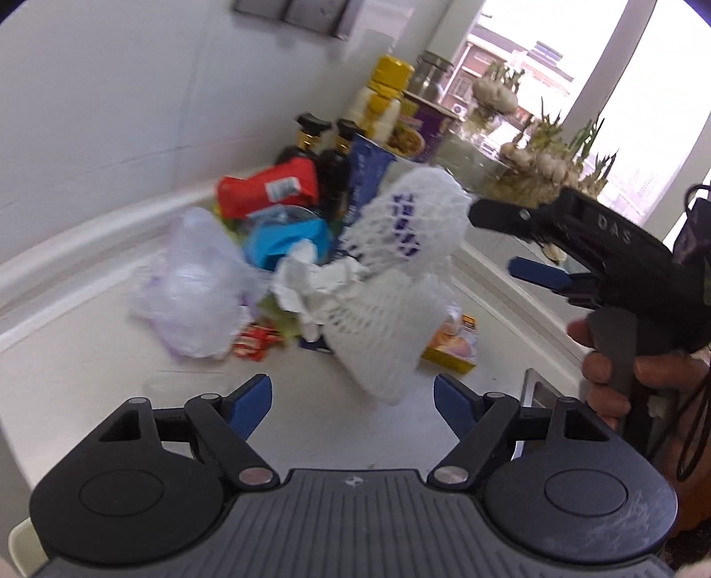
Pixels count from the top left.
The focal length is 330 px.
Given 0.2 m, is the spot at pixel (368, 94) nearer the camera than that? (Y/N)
N
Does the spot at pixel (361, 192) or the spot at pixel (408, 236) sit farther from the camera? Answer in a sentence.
The spot at pixel (361, 192) is further.
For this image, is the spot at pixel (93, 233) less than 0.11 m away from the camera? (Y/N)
N
